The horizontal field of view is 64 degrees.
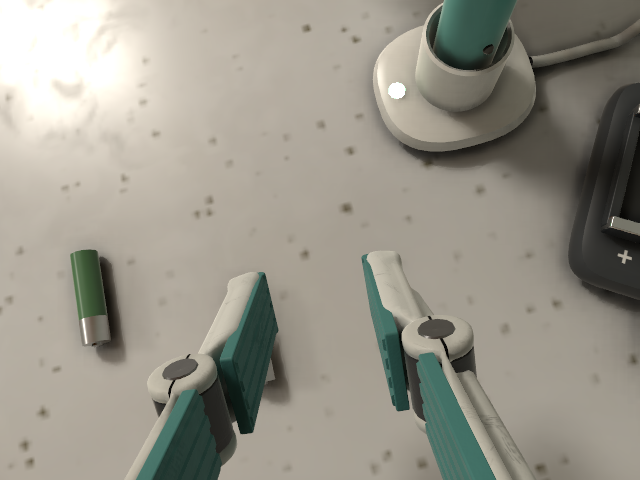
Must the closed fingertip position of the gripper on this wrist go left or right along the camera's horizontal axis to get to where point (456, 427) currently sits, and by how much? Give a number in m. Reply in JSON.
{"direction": "right", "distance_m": 0.025}

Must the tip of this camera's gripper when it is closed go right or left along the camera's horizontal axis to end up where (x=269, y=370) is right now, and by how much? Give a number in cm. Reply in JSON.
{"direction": "left", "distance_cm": 2.4}

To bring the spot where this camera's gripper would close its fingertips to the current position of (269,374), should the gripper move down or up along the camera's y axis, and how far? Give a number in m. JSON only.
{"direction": "down", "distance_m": 0.041}

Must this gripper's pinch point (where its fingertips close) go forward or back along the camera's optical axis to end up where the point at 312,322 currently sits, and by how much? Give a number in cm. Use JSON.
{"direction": "forward", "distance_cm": 9.7}

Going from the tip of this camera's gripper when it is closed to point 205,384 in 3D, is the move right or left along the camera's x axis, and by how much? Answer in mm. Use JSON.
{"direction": "left", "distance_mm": 27}

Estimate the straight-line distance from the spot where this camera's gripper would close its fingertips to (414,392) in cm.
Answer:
5.2

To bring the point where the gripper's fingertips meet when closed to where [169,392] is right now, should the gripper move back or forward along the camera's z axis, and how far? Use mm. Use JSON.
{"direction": "back", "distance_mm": 51}

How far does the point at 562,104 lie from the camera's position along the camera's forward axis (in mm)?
282

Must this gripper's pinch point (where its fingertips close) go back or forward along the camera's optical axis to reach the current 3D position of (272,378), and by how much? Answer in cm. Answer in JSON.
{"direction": "forward", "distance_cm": 8.3}

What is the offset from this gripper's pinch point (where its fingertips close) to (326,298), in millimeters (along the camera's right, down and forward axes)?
(4, 5, 99)

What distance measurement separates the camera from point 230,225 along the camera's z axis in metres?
0.28

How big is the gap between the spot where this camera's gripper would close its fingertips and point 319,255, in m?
0.11

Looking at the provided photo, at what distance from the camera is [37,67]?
316mm

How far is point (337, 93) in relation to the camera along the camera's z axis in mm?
295

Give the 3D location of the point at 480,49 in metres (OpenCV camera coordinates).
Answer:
(0.071, -0.084, 0.228)

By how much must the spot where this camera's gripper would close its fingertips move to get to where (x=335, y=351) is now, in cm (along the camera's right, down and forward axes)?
(0.8, 3.2, 9.3)

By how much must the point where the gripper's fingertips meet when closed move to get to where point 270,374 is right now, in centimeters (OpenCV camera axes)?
(-2.4, 4.1, 8.2)
